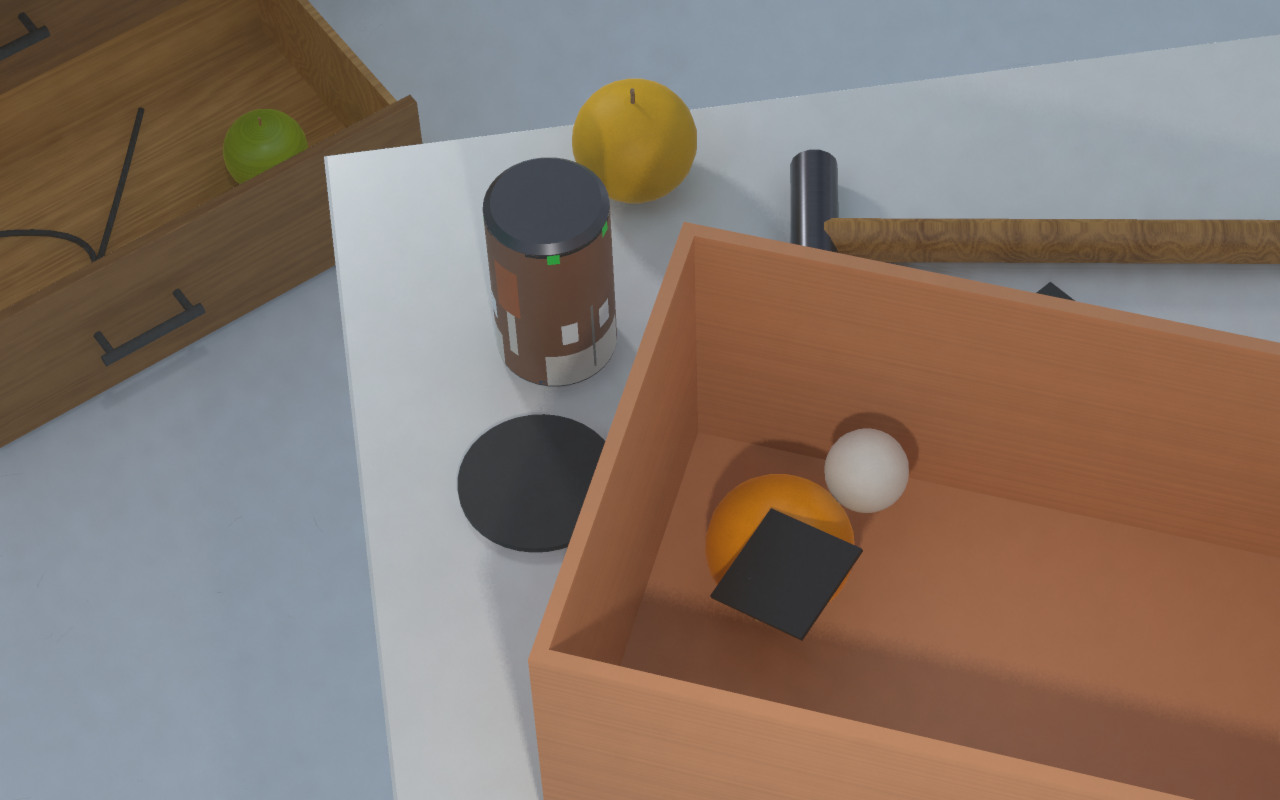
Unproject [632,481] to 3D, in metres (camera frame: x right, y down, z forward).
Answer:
(-0.004, 0.039, 1.437)

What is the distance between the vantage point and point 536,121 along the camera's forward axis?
2929 mm

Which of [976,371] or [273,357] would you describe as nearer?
[976,371]

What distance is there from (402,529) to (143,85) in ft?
4.838

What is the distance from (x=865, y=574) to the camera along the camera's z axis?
154.0 centimetres

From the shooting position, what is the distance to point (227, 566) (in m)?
2.632

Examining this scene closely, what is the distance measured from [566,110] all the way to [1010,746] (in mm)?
1550

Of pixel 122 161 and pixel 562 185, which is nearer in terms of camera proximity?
pixel 562 185

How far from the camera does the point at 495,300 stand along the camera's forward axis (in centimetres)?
158.4

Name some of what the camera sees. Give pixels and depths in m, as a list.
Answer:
- can (551,270): 1.533 m
- hammer (1014,234): 1.642 m

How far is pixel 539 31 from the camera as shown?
2999 millimetres

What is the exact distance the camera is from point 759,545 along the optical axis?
1462mm

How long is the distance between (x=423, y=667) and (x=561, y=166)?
0.270m

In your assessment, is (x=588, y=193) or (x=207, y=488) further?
(x=207, y=488)

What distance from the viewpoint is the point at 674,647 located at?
1517 millimetres

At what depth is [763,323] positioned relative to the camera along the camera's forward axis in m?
1.502

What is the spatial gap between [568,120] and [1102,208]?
130.0 cm

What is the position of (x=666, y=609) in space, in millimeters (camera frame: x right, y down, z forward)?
(14, 108, 1531)
